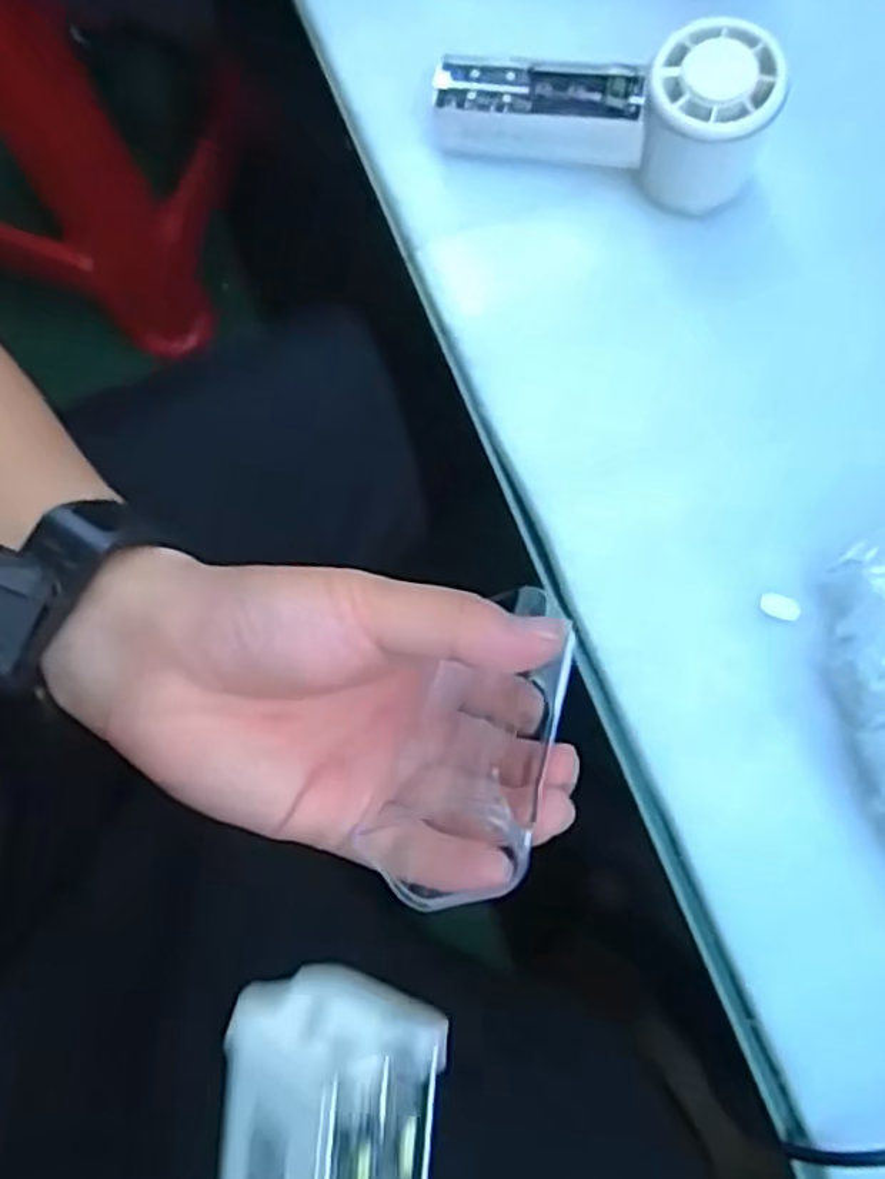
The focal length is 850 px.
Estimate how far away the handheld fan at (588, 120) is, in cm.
39.2
